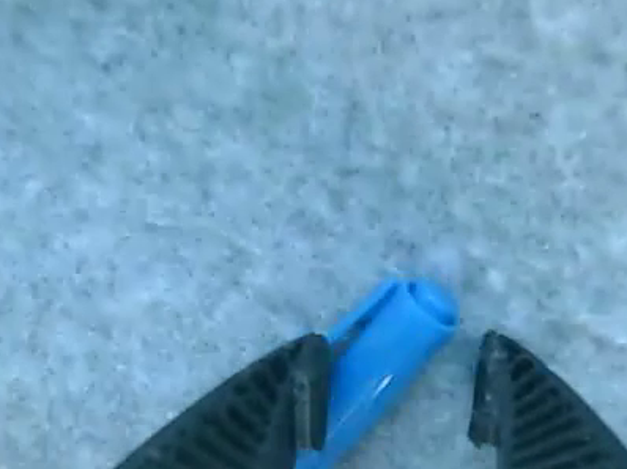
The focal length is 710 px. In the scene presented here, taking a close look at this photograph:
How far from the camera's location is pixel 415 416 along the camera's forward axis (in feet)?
0.444

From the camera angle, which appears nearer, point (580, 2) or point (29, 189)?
point (580, 2)

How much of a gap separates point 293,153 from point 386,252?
0.025 m

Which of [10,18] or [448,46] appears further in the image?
[10,18]

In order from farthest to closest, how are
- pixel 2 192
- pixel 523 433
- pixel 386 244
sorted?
pixel 2 192
pixel 386 244
pixel 523 433

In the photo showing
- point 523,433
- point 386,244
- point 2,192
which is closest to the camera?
point 523,433

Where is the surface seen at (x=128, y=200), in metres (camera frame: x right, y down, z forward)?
(-0.036, -0.007, 0.143)

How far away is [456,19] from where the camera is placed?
0.383ft

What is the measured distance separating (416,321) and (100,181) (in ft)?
0.224

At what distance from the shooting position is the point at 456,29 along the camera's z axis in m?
0.117

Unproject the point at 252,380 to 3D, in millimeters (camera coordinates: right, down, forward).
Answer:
(-10, 23, 115)

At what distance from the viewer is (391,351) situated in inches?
4.99

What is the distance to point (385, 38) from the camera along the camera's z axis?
12.1cm

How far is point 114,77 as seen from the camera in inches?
5.48

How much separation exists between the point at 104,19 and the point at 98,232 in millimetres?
41

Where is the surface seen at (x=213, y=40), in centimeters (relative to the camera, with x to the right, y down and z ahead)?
(-1.8, -3.6, 13.2)

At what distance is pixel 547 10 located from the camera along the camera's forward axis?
0.112 m

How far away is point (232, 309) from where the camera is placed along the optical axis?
14.2 cm

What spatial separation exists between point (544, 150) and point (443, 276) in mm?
29

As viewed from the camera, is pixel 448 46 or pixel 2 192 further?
pixel 2 192

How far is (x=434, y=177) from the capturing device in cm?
12.3

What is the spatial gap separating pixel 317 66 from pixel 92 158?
0.049 m

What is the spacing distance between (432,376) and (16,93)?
98 mm
